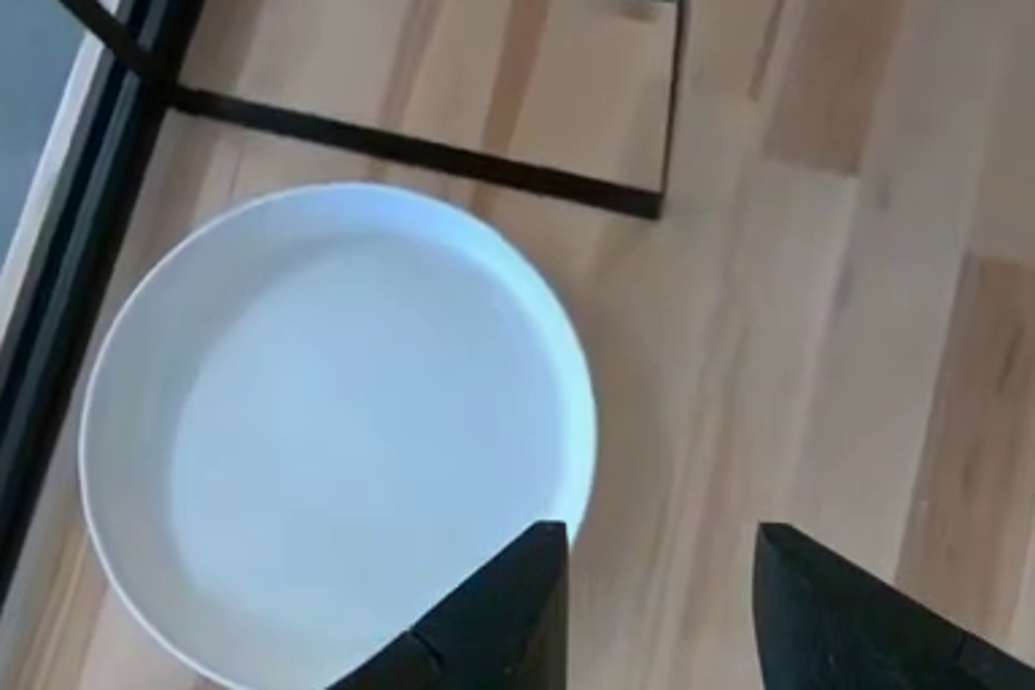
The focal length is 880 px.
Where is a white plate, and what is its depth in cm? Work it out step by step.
Pixel: (338, 429)
Edges: (101, 556), (542, 285)
Span in pixels = sqrt((542 - 101)**2 + (556 - 285)**2) = 518 px
Actual span ~ 18.8 cm
Depth = focal length * actual span / span in pixels = 880 * 18.8 / 518 = 31.9 cm
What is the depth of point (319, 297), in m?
0.34
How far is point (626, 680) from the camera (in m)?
0.32
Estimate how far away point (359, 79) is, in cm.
35.2
